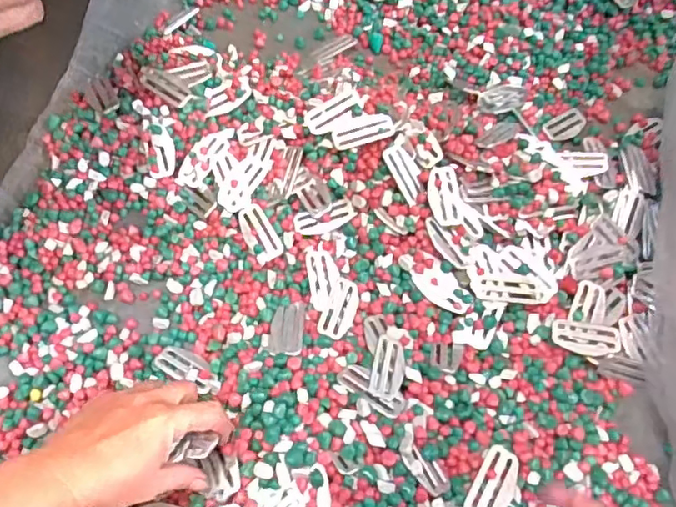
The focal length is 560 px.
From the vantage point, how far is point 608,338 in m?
0.503

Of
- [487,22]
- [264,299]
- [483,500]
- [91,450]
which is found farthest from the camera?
[487,22]

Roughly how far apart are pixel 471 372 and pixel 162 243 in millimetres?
311

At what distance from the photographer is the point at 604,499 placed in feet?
1.508

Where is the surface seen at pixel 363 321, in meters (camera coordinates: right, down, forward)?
(0.022, 0.062, 0.513)

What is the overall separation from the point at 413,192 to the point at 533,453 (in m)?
0.251

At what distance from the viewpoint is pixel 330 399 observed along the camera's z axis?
1.477 ft

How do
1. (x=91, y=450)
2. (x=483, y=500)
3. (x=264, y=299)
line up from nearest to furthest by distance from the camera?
(x=91, y=450), (x=483, y=500), (x=264, y=299)

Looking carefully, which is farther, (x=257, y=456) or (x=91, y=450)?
(x=257, y=456)

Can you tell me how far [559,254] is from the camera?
1.760ft

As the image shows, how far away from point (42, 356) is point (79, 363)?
1.27 inches

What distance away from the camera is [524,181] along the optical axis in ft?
1.750

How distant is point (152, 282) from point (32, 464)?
0.218 metres

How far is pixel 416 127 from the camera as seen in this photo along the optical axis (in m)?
0.555

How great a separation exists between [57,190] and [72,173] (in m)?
0.023

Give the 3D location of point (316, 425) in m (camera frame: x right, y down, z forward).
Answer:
(-0.017, 0.133, 0.434)

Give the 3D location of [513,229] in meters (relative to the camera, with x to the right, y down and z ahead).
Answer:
(0.164, -0.022, 0.536)

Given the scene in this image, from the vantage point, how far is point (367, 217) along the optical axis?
0.545m

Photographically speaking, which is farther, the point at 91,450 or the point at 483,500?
the point at 483,500

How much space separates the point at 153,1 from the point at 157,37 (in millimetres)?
54

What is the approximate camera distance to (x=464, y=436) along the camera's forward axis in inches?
18.10

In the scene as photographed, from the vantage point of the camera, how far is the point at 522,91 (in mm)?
611
